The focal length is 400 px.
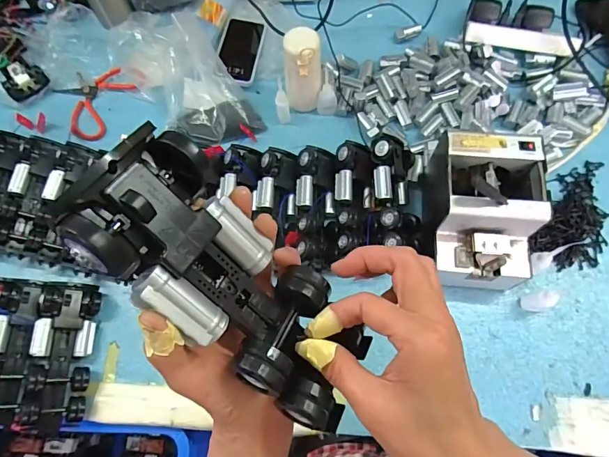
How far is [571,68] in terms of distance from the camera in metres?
0.688

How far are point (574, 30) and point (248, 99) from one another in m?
0.613

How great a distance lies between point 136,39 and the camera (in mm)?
764

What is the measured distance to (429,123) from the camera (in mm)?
690

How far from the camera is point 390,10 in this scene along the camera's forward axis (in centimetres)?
79.8

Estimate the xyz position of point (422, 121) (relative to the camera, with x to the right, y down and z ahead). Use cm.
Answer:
(20.2, -18.3, 69.0)

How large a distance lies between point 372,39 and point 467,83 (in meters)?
0.204

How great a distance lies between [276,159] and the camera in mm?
629

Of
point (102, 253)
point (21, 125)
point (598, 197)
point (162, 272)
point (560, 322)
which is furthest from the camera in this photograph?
point (21, 125)

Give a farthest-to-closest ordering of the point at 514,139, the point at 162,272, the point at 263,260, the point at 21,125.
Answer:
the point at 21,125 → the point at 514,139 → the point at 263,260 → the point at 162,272

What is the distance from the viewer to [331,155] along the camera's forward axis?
2.130 feet

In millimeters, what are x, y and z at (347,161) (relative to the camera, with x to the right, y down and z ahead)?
(67, -104, 626)

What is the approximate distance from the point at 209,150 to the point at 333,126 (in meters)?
0.226

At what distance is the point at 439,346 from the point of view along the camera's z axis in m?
0.202

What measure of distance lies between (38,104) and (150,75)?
211mm

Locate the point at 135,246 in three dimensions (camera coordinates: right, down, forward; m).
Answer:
(-0.084, 0.009, 0.200)

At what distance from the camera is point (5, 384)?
547mm

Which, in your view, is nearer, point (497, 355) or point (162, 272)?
point (162, 272)

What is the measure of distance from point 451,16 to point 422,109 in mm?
229

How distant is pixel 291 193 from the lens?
0.646 m

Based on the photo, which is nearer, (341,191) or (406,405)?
(406,405)

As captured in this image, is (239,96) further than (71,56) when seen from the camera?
No

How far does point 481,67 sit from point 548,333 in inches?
18.09
